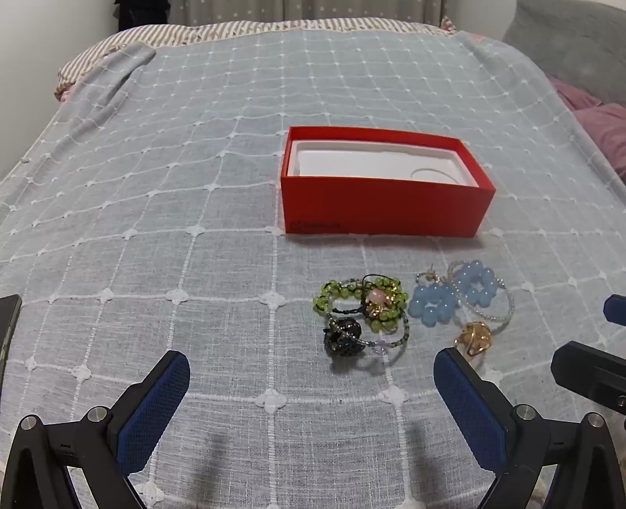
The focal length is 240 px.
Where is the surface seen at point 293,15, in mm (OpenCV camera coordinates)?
(-153, -1902, 1599)

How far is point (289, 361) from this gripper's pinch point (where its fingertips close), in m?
0.05

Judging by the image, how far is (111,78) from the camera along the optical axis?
0.56m

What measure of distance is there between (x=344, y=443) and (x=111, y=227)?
0.959 feet

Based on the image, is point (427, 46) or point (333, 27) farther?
point (333, 27)

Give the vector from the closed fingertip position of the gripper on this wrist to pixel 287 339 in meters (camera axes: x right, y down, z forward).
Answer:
(-0.016, 0.013, 0.046)

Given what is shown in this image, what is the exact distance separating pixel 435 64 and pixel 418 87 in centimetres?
15.6

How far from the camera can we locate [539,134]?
448 millimetres

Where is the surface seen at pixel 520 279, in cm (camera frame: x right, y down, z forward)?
(18.1, 1.5, 20.4)

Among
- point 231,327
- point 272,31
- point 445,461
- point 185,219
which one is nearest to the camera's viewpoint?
point 445,461

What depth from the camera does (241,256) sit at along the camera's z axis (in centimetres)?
22.2

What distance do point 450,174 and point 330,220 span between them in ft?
0.43

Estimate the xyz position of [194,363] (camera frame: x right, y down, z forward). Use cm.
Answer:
(-7.5, 6.4, 16.4)

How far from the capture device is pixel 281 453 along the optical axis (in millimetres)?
129

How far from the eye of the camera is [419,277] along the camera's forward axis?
211 millimetres

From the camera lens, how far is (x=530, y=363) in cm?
15.3

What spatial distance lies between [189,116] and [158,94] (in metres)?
0.29

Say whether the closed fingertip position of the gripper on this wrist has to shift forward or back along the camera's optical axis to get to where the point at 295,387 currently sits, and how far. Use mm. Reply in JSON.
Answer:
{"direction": "forward", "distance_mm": 25}

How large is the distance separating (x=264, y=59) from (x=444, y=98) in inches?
19.39

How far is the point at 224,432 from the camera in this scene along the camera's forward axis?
0.14 meters

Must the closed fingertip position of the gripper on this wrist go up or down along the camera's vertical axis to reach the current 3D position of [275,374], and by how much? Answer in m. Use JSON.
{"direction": "down", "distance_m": 0.031}

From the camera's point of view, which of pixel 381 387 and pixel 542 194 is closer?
pixel 381 387

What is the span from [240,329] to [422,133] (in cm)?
24.7

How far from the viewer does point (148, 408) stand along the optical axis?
70 mm

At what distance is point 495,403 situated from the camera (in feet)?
0.22

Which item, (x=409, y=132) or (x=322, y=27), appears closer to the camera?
(x=409, y=132)

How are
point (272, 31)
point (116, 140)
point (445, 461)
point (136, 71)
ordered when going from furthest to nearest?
point (272, 31), point (136, 71), point (116, 140), point (445, 461)
